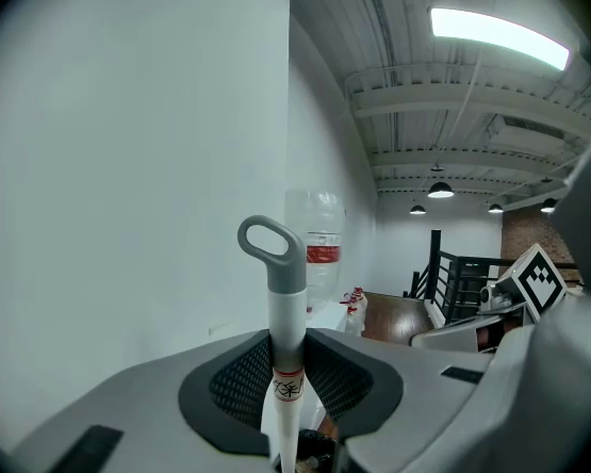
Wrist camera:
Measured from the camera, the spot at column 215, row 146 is eighteen centimetres away.
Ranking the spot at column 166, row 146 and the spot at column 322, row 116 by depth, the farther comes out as the spot at column 322, row 116.
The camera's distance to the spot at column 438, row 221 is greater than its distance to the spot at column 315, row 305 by three hundred fifty-five centimetres.
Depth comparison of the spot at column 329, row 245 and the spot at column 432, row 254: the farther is the spot at column 432, row 254.
